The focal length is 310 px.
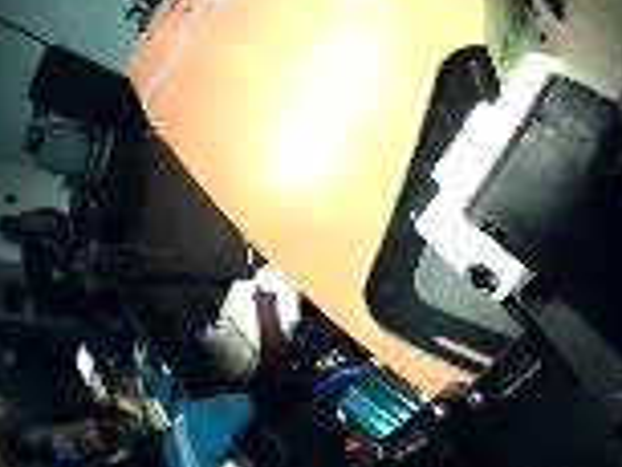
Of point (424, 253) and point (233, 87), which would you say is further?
point (233, 87)

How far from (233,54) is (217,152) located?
0.342m

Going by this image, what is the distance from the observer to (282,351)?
4.063 feet

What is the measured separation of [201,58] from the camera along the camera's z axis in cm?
100.8

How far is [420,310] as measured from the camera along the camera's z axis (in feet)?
1.347

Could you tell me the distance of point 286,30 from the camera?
0.727 m

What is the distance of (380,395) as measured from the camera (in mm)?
522

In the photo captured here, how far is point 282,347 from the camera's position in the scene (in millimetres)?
1241

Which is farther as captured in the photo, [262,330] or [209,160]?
[262,330]

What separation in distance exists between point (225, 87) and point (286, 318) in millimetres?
870

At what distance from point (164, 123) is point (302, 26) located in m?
0.680

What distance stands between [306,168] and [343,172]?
9.1 centimetres

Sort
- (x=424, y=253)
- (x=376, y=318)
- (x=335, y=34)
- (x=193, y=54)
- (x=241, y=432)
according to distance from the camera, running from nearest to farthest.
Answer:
(x=376, y=318) → (x=424, y=253) → (x=241, y=432) → (x=335, y=34) → (x=193, y=54)

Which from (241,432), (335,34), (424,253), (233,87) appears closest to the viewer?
(424,253)

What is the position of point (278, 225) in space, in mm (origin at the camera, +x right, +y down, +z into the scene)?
(-68, -16, 650)

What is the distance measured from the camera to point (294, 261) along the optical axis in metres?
0.613

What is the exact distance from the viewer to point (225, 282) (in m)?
1.357

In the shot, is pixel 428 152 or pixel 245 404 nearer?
pixel 428 152

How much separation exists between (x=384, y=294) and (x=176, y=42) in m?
1.454

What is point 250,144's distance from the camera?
74.1 centimetres

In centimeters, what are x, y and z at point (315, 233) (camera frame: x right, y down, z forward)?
(0.7, 0.1, 58.9)

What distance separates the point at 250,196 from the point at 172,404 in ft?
1.738

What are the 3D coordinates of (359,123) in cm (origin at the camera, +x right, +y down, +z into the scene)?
(8.9, -20.7, 54.9)
